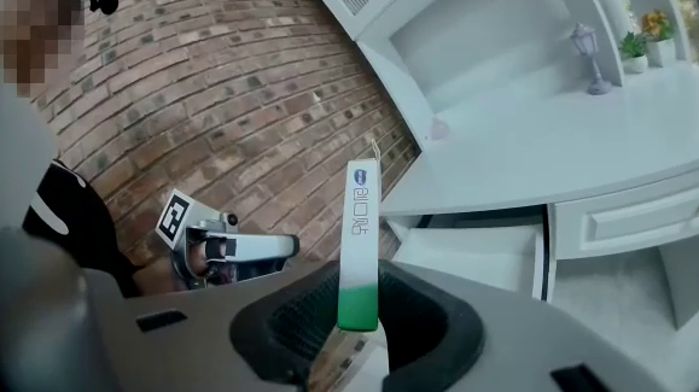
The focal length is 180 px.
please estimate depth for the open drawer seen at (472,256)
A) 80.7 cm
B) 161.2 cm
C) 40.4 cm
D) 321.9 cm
C
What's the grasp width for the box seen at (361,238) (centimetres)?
2.2 cm
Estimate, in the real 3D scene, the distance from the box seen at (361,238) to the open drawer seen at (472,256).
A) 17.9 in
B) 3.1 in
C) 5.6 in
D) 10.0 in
A
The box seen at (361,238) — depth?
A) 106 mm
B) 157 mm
A
